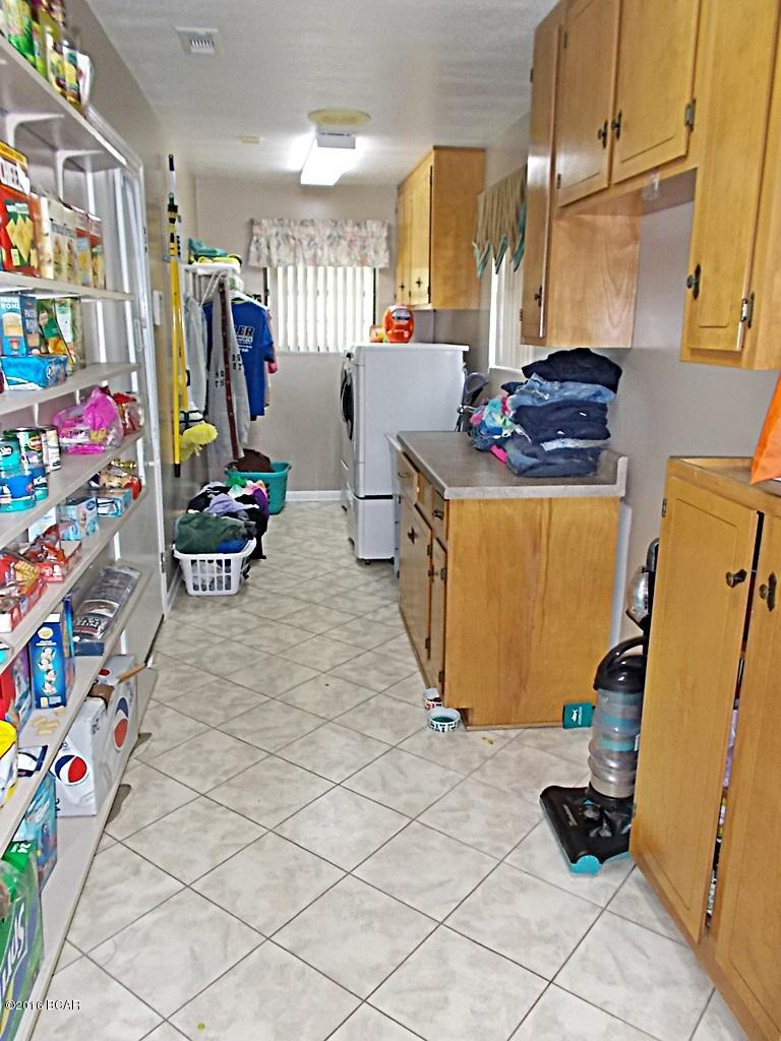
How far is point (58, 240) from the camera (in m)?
1.787
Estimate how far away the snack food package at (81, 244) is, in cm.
226.4
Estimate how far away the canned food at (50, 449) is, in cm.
219.2
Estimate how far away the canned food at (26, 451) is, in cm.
178.1
